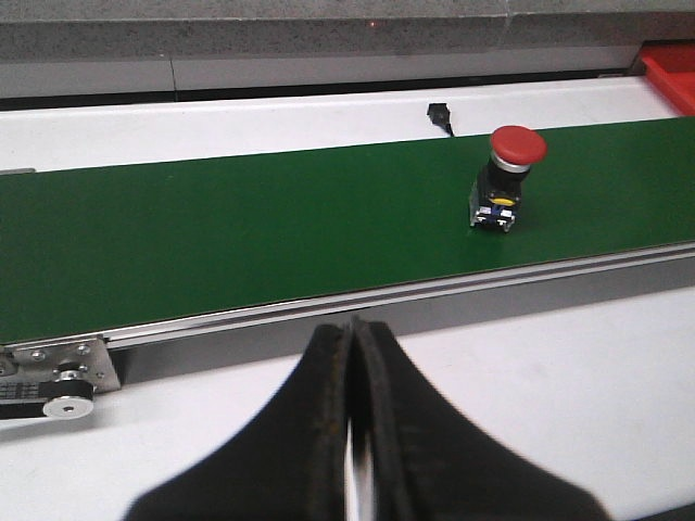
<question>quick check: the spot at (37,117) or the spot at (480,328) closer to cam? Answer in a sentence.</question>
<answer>It's the spot at (480,328).</answer>
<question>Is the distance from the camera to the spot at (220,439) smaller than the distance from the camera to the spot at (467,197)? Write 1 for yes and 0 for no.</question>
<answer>1</answer>
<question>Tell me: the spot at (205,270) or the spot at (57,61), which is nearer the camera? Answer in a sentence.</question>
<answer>The spot at (205,270) is closest.</answer>
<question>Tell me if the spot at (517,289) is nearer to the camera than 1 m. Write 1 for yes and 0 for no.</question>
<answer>1</answer>
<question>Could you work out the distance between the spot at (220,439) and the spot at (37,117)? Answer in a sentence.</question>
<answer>My estimate is 0.393 m.</answer>
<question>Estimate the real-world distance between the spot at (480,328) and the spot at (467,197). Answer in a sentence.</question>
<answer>I get 0.106 m.</answer>
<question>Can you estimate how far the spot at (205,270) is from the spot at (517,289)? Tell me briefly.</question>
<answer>~0.263 m</answer>
